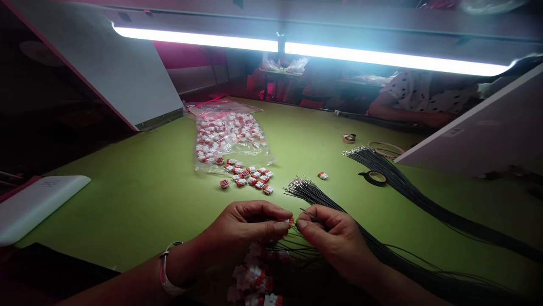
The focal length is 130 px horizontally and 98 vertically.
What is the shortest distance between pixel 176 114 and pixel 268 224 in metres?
0.666

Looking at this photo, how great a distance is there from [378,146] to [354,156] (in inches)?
5.70

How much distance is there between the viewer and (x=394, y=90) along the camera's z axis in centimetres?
68.5

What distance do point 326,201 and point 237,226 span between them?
209mm

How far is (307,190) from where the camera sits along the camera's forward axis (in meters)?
0.315

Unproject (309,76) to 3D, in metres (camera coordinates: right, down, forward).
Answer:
(0.394, -1.239, 1.577)

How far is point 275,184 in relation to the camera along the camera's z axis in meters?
0.334

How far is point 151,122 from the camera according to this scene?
483 mm

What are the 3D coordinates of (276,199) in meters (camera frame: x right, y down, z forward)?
(0.001, 0.135, 0.304)

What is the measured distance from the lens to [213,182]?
0.314 meters

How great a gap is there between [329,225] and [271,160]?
23.1cm

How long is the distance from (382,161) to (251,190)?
0.437 meters

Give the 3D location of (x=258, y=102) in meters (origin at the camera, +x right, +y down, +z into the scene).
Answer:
(-0.110, -0.438, 0.841)

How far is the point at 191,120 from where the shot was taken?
0.537 meters

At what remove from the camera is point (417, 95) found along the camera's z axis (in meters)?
0.690

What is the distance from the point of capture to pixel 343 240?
0.158 m

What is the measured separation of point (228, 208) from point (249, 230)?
0.047 m

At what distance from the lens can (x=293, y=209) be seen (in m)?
0.282
